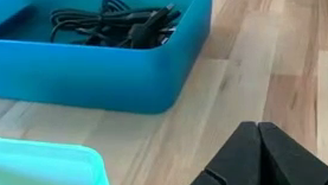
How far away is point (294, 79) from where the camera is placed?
1.124 feet

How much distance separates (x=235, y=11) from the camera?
0.48 meters

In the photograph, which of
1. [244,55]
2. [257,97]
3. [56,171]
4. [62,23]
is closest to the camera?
[56,171]

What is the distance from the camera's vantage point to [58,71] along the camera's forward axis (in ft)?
1.08

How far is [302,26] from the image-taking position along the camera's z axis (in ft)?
1.39

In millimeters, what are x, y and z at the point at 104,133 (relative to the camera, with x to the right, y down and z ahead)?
(-46, 33, 323)

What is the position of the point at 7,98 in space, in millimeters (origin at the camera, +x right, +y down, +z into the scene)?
(-143, 6, 382)

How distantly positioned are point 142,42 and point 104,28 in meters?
0.07

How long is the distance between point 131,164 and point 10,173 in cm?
8.4

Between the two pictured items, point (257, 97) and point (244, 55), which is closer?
point (257, 97)

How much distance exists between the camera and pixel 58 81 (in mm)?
338

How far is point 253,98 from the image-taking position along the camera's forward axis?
33.0 centimetres

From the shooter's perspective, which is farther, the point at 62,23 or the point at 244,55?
the point at 62,23

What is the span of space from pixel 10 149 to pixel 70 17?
0.24m

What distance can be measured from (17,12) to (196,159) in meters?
0.34

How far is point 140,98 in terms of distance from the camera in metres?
0.32

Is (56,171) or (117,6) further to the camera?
(117,6)

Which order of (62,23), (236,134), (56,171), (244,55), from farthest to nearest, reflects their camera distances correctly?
1. (62,23)
2. (244,55)
3. (56,171)
4. (236,134)

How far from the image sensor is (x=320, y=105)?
1.015ft

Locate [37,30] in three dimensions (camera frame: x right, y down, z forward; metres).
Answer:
(-0.151, -0.076, 0.492)

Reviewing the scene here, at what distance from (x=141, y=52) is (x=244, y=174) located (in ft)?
0.72

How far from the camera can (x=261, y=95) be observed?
0.33 m

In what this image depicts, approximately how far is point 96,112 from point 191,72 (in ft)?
0.32
